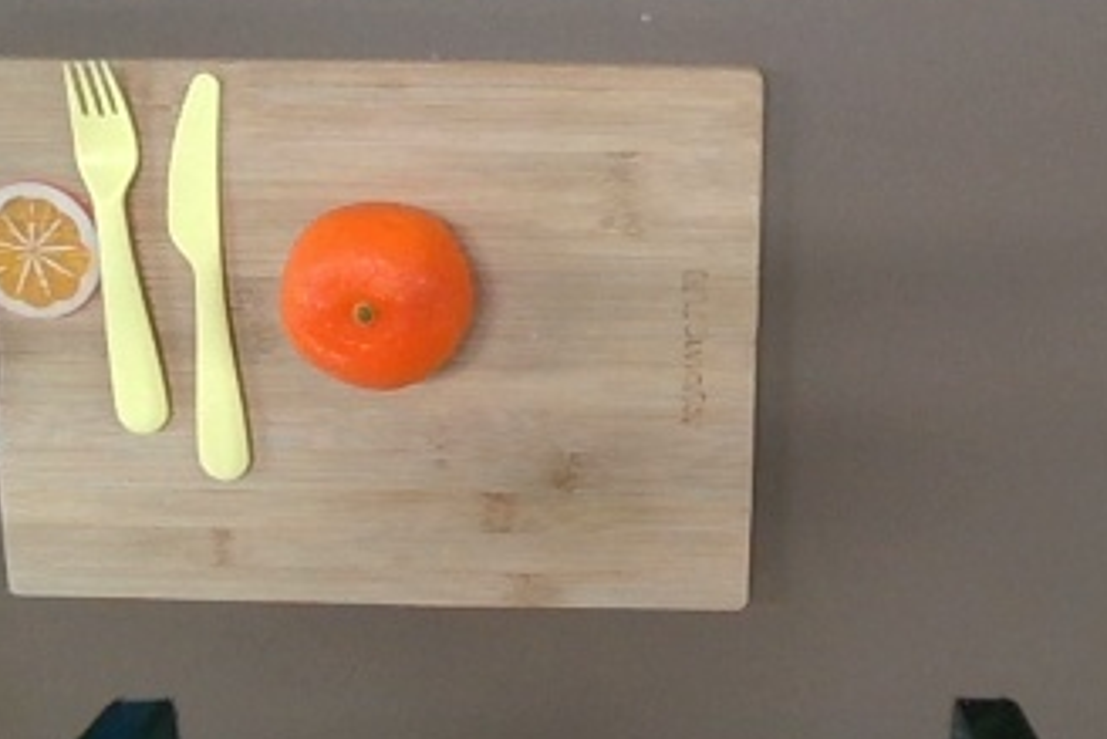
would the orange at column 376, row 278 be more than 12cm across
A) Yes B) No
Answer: B
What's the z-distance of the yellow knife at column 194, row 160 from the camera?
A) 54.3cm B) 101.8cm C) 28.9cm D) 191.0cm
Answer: A
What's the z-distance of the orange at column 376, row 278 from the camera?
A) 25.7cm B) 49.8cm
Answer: B
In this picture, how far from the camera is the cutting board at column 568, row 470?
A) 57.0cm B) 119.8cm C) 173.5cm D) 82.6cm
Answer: A
